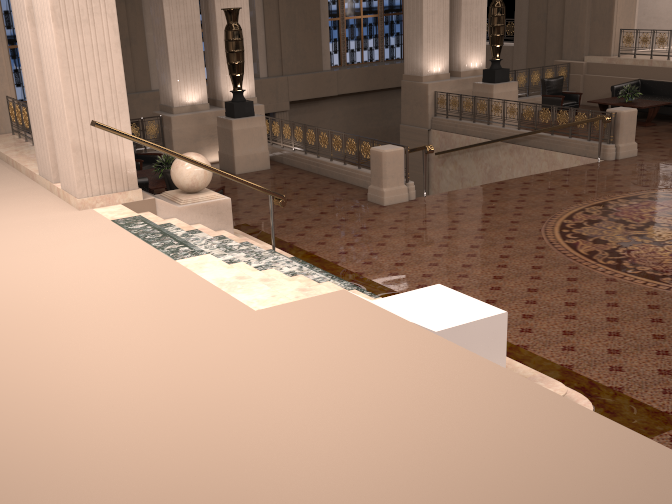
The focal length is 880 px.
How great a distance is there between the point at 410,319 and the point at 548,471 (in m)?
2.47

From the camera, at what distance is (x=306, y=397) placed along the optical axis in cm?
499

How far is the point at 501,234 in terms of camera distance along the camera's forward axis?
37.8ft

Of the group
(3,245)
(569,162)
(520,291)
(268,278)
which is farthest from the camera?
(569,162)

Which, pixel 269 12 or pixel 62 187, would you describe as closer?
pixel 62 187

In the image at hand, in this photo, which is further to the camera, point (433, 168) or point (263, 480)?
point (433, 168)

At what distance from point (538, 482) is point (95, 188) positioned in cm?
693

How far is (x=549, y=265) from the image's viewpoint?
33.5 feet

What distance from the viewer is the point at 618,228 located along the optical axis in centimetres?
1159

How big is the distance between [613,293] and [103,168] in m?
5.61

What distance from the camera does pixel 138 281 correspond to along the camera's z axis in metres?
7.17

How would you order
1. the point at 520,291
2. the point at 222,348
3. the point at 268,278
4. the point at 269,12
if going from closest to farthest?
the point at 222,348, the point at 268,278, the point at 520,291, the point at 269,12

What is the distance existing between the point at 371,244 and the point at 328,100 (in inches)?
626

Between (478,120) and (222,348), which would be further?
(478,120)

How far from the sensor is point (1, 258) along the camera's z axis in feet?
26.2

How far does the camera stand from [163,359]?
560cm

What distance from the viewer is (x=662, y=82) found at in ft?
64.9

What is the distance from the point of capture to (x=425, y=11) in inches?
758

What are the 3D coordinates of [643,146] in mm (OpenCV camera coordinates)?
(5598, -1894, 16638)

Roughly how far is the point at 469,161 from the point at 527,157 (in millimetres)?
1726

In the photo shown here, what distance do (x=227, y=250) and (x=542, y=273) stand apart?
357 cm

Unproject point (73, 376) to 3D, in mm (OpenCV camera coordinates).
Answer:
(-1642, 776, 5394)

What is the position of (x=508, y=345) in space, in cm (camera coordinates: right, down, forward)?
(156, 85, 805)
